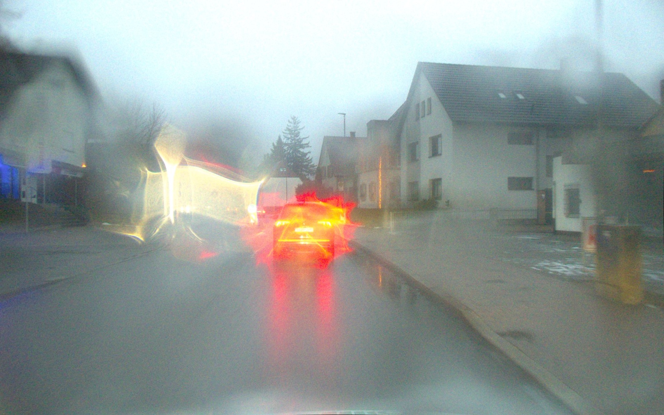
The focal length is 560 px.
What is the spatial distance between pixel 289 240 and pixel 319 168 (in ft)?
197

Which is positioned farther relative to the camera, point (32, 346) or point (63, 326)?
point (63, 326)

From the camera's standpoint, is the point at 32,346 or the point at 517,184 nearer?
the point at 32,346

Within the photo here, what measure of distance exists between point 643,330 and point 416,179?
118 feet

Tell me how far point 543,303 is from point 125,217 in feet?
122

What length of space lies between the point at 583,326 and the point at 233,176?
110ft

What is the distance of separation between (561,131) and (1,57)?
33996 millimetres

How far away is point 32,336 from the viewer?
22.5 ft

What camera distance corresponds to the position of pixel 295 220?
50.7 feet

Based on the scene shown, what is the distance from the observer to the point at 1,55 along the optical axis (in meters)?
9.84

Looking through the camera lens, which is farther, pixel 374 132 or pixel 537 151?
pixel 374 132

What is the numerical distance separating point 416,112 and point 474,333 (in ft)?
119

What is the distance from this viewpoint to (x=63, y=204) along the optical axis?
36.7m

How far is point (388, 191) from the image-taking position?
2047 inches

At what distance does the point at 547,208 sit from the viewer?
35897mm

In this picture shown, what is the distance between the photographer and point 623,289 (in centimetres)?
805

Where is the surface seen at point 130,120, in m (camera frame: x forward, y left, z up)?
(50.71, 18.82, 7.20)

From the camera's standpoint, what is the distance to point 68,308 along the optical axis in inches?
339

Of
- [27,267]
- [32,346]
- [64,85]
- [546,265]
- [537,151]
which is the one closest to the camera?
[32,346]

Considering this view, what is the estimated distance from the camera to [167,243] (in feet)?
81.8

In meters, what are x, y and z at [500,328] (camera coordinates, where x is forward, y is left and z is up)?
(6.94, -2.02, -1.47)

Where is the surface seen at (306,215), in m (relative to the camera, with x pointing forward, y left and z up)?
(15.39, 0.84, -0.31)

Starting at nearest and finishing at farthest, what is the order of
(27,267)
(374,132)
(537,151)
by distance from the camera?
(27,267)
(537,151)
(374,132)
